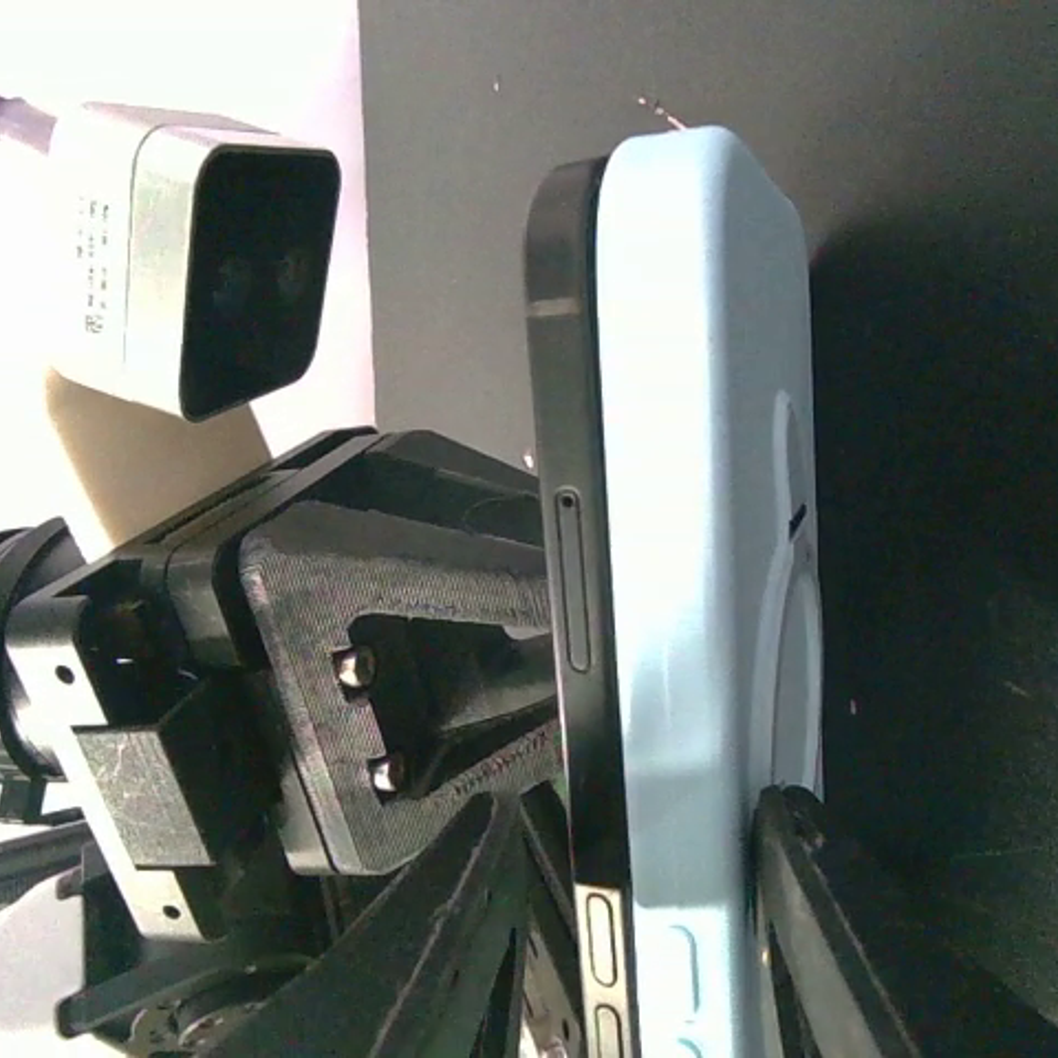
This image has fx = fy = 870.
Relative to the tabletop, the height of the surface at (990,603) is zero centimetres.
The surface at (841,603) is zero centimetres above the tabletop.
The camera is nine centimetres above the tabletop.
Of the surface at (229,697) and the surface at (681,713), the surface at (229,697) is higher.
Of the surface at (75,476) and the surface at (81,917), the surface at (75,476) is lower.
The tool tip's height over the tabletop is six centimetres.
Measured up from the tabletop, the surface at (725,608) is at five centimetres.
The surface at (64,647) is twelve centimetres above the tabletop.
